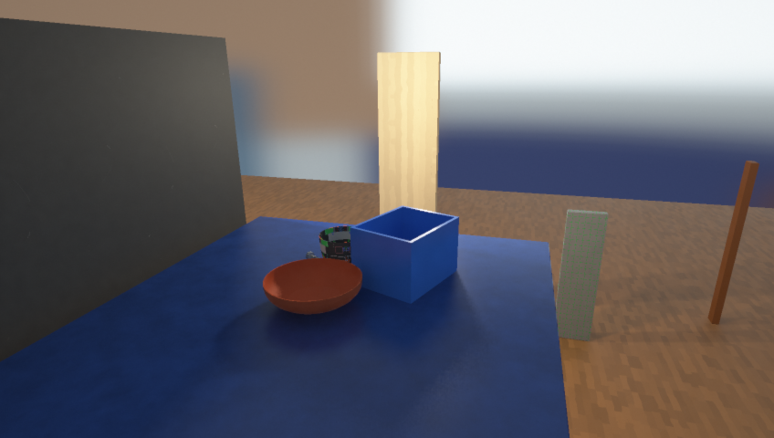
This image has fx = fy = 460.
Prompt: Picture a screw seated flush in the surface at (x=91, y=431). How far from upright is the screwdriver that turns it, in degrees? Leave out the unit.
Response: 0

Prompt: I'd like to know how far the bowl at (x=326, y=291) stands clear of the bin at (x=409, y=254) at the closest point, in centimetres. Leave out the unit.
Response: 1

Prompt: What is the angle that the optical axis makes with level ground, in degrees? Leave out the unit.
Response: 18

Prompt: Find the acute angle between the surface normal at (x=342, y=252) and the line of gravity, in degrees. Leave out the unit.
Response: 84

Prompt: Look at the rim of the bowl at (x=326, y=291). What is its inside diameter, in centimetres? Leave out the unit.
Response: 21

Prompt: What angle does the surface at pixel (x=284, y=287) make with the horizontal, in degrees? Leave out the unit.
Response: 33

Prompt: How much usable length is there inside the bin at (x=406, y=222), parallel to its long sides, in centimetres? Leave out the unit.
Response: 19

